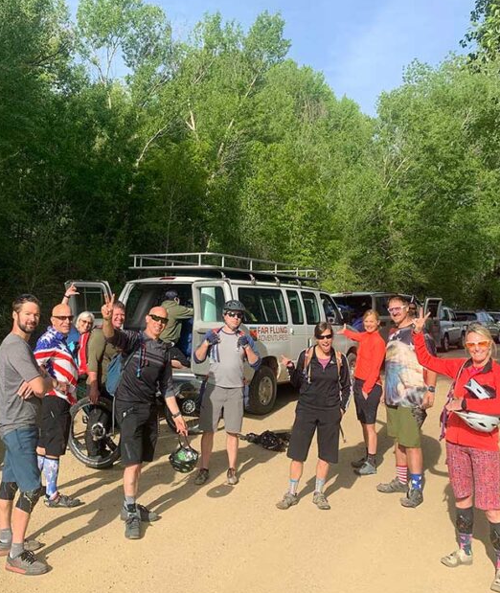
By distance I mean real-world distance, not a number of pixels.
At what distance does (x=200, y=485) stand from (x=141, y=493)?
24.7 inches

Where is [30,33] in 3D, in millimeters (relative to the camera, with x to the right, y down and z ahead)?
(-6337, -7594, 15820)

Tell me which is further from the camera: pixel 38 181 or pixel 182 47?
pixel 182 47

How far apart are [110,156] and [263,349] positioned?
1332 cm

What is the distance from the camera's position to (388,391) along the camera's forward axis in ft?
17.9

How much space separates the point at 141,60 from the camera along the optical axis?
30.8m

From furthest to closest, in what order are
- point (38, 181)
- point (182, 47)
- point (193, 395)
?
point (182, 47) > point (38, 181) > point (193, 395)

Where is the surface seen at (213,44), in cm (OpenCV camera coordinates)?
(-224, -1529, 3324)

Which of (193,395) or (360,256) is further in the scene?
(360,256)

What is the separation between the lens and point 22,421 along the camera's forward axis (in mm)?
3778

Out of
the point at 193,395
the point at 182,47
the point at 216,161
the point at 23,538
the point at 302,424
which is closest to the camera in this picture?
the point at 23,538

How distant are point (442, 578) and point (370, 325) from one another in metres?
3.04

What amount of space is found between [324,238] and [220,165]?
6820 mm

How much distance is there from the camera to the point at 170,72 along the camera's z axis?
30902mm

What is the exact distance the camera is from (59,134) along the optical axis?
1805 cm

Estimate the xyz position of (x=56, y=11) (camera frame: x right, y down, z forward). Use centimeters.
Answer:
(-937, -1375, 2651)

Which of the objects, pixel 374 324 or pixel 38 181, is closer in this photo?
pixel 374 324

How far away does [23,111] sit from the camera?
48.2 ft

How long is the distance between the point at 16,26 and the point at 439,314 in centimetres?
1619

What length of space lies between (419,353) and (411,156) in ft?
95.7

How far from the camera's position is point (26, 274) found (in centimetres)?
1459

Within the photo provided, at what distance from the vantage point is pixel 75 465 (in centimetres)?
629

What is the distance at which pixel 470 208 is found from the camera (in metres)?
31.2
